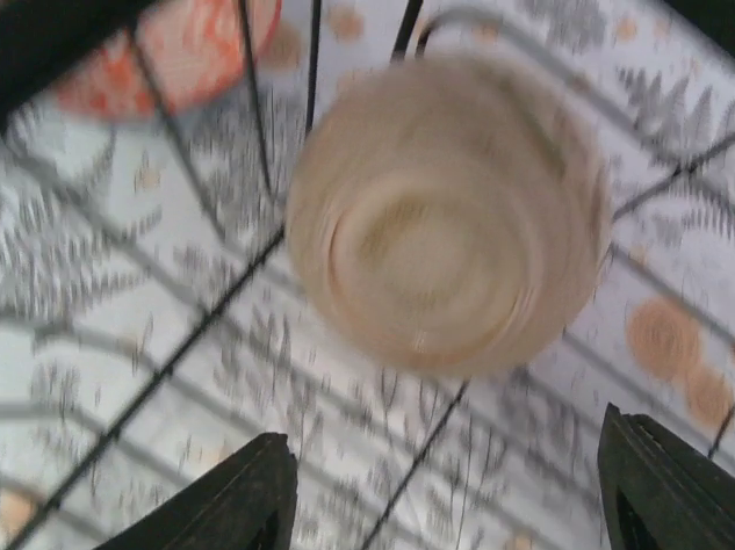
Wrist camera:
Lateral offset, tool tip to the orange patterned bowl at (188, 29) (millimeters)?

Looks like 119 millimeters left.

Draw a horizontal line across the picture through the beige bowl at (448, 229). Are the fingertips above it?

No.

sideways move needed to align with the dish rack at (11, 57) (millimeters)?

79 millimeters left to line up with the dish rack at (11, 57).

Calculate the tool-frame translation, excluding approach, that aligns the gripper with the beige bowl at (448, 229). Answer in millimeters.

0 millimeters right and 29 millimeters up in the tool frame.

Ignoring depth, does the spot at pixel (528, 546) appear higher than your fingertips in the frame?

No.

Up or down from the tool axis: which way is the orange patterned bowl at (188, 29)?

In gripper coordinates, pointing straight at the orange patterned bowl at (188, 29) requires the gripper to move up.

